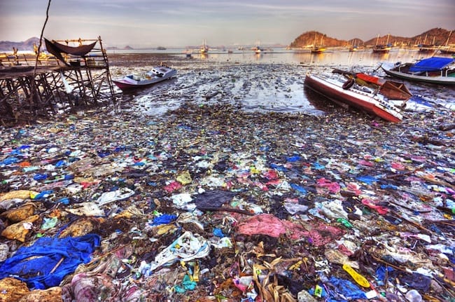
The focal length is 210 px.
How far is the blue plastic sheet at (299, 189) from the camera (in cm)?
469.9
